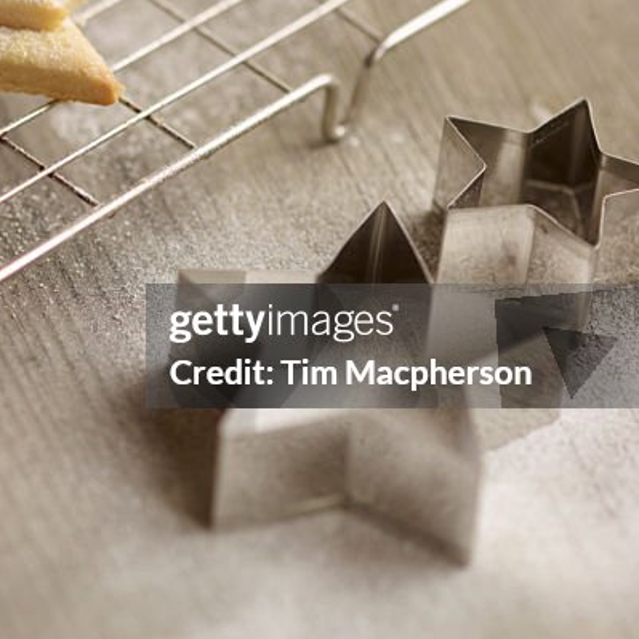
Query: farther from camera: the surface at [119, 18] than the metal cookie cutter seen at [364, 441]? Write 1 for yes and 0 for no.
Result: 1
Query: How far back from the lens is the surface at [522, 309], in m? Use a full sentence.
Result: The camera sees the surface at [522, 309] at a depth of 0.528 m.
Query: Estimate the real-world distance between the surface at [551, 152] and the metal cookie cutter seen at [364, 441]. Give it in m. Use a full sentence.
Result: Taking depth into account, the surface at [551, 152] and the metal cookie cutter seen at [364, 441] are 0.090 m apart.
